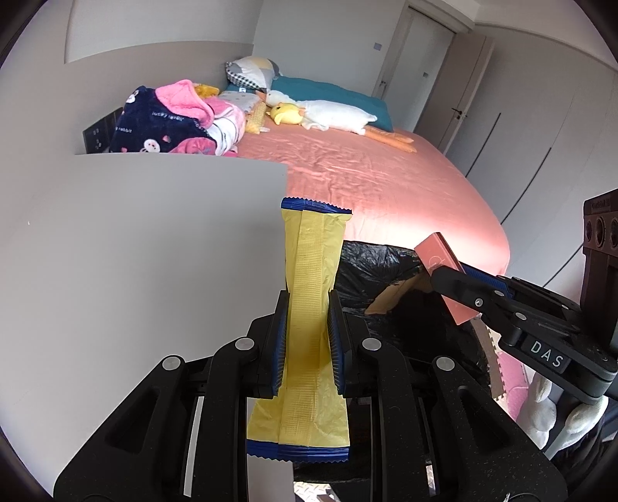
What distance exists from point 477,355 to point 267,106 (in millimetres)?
1730

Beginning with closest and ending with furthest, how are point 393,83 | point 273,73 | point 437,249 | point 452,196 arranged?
point 437,249
point 452,196
point 273,73
point 393,83

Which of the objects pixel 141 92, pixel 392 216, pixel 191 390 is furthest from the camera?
pixel 392 216

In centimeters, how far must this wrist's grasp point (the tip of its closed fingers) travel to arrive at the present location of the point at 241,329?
9.3

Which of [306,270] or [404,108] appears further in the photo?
[404,108]

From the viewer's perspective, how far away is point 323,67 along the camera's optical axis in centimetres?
221.2

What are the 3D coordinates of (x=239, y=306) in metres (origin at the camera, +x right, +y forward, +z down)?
(-0.064, 0.207, 0.054)

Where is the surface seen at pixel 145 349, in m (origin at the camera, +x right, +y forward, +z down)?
(-0.138, 0.152, 0.086)

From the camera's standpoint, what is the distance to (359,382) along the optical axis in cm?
6.6

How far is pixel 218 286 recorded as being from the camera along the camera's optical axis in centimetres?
21.4

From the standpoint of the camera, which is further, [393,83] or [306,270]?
[393,83]

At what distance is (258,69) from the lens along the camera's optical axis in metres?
1.39

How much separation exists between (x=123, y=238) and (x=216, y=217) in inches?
4.79

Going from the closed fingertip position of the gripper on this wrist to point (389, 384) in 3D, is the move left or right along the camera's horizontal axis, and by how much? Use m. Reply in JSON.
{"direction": "right", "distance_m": 0.023}

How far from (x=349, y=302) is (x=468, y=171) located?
2468 millimetres

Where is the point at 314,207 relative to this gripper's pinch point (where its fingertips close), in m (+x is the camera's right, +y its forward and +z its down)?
(0.003, 0.015, -0.059)

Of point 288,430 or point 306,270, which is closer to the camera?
point 288,430

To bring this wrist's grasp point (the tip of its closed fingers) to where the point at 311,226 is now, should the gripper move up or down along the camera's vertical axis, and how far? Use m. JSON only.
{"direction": "up", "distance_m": 0.046}

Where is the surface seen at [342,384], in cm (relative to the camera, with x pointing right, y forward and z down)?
(1.0, 6.7, 4.4)

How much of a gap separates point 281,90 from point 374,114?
0.73 meters

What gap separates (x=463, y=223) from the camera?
1.03 m

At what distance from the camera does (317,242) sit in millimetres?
128

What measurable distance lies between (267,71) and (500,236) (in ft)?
6.52

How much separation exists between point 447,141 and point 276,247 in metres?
2.81

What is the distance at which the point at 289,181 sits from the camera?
0.87m

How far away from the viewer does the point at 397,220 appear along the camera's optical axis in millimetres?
915

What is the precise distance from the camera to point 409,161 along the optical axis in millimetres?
1377
